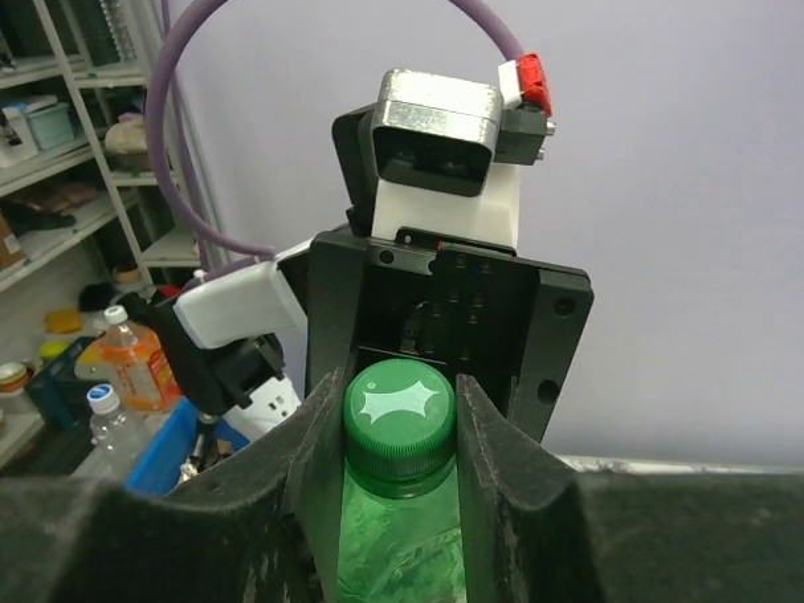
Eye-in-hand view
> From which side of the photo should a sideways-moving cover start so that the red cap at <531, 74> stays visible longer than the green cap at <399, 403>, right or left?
left
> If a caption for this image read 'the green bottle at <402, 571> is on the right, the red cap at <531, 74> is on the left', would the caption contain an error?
yes
